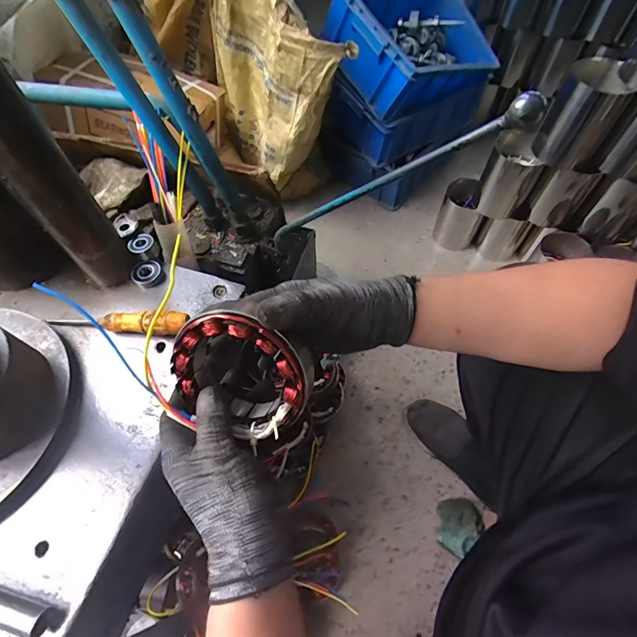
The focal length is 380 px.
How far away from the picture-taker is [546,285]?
0.34 metres

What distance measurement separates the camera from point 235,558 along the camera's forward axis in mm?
251

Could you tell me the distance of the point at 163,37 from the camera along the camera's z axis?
994 millimetres

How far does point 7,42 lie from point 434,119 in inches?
39.52

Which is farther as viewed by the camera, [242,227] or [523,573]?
[242,227]

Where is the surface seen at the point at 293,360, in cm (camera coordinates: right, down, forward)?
(-1.9, 3.1, 28.1)

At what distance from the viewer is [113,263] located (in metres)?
0.49

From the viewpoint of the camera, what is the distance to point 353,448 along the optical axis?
84.5 cm

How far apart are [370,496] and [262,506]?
600 millimetres

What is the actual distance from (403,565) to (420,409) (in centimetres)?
30.5

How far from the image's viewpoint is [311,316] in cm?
28.3

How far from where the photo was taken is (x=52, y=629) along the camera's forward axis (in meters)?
0.34

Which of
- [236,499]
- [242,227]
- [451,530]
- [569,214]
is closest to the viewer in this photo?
[236,499]

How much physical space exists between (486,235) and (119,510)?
1.07 meters

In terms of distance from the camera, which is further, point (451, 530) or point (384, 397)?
point (384, 397)

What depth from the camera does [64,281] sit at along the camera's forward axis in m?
0.52

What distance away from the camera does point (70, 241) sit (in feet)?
1.46

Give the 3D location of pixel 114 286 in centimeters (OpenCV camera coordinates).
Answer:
(-28.2, -4.4, 52.0)

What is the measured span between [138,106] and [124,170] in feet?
0.81

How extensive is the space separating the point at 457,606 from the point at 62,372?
50.8cm

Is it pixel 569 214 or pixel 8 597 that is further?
pixel 569 214

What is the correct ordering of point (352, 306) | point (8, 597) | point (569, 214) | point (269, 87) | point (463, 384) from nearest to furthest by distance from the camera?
point (352, 306), point (8, 597), point (463, 384), point (269, 87), point (569, 214)

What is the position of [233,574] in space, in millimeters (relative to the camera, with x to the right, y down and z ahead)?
(-56, 169, 248)
